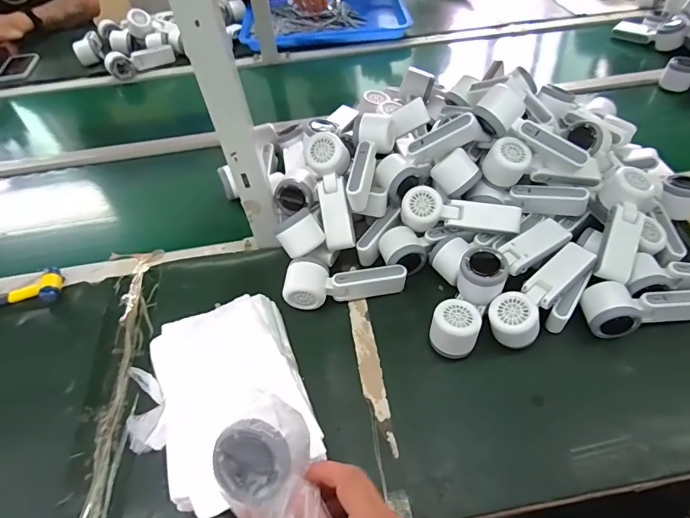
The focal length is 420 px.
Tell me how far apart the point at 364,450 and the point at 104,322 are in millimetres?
413

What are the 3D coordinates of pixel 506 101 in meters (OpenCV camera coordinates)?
(0.225, -0.218, 0.581)

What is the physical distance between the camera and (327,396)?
519 mm

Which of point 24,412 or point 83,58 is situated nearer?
point 24,412

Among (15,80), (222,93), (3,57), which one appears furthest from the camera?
(3,57)

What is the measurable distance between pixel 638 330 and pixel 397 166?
38.5cm

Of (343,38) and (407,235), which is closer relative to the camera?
(407,235)

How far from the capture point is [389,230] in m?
0.62

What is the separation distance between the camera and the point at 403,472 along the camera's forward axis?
17.69 inches

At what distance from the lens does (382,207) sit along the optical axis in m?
0.62

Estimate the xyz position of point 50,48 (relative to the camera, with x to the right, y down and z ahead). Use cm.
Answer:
(-92.0, -65.9, 139.1)

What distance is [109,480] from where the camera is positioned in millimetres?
472

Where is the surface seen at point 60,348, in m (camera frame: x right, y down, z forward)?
(-0.386, 0.122, 0.597)

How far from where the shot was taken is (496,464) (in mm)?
456

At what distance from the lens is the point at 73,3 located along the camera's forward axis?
139.0cm

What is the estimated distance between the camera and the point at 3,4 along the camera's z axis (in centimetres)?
140.7

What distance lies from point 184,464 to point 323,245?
12.53 inches

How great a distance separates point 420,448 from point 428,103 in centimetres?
58.1

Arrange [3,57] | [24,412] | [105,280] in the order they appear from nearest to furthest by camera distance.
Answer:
[24,412], [105,280], [3,57]

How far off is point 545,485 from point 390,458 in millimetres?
165

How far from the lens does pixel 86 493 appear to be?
46.9 centimetres

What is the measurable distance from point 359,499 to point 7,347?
565 mm

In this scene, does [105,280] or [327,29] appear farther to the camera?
[327,29]
